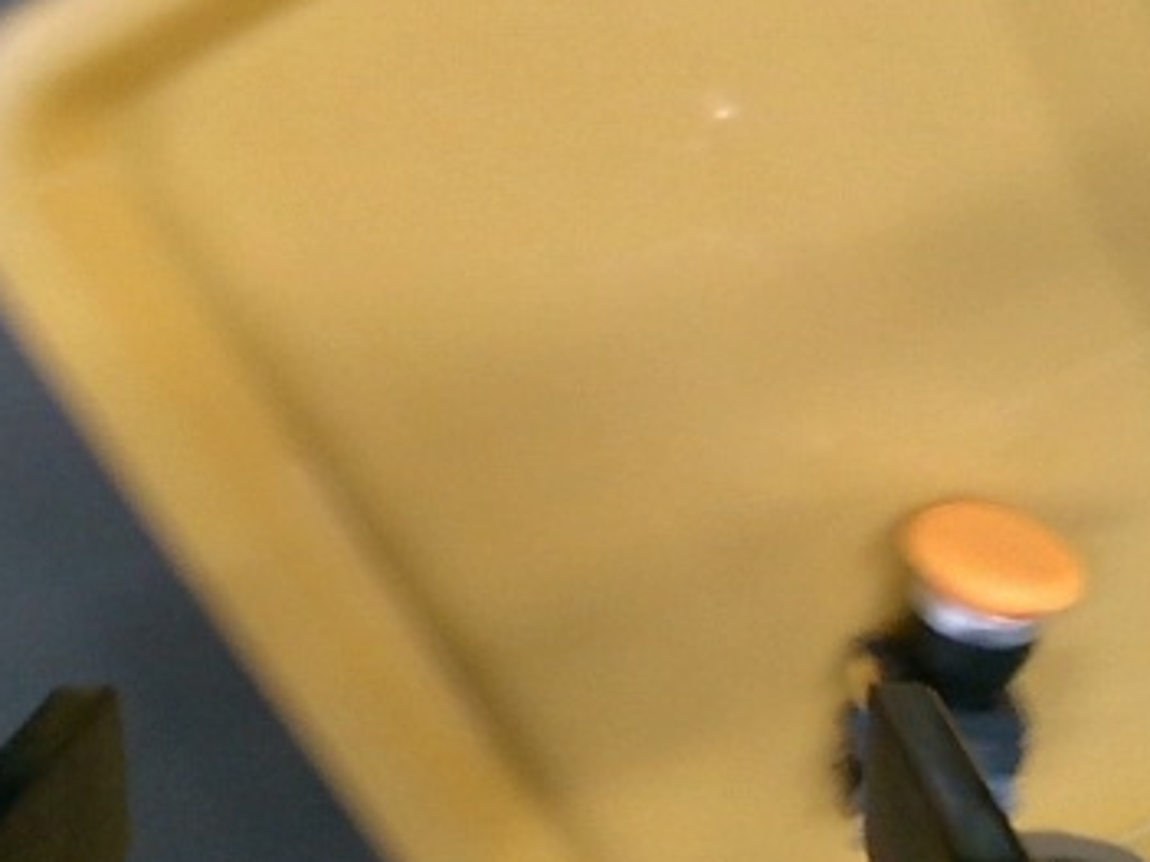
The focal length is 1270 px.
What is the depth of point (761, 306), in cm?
28.8
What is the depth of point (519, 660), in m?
0.314
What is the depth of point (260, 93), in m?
0.274
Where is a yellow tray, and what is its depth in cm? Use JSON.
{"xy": [794, 99], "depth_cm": 27.5}
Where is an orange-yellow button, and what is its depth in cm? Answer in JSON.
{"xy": [991, 558], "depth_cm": 28.1}
